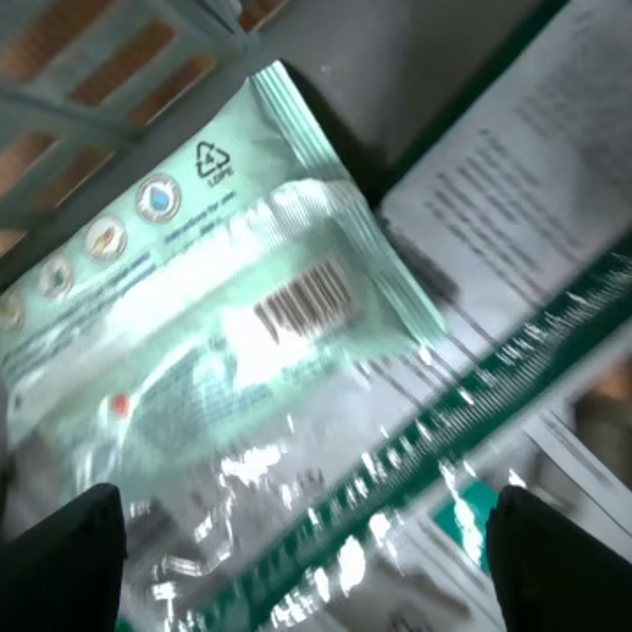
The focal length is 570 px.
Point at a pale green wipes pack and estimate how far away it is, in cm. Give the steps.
Location: (229, 287)
Edges: (111, 203), (253, 427)
Size in pixels = sqrt((253 - 111)^2 + (427 - 203)^2) = 265 px
Physical size ≈ 7.7 cm
Depth = focal length * physical size / size in pixels = 570 * 7.7 / 265 = 16.6 cm
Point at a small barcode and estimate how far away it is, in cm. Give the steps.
Location: (309, 306)
Edges: (270, 333), (345, 283)
Size in pixels = sqrt((345 - 270)^2 + (333 - 283)^2) = 90 px
Physical size ≈ 2.4 cm
Depth = focal length * physical size / size in pixels = 570 * 2.4 / 90 = 15.2 cm
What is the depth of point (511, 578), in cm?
8.5
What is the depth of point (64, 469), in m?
0.185
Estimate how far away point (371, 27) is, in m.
0.153
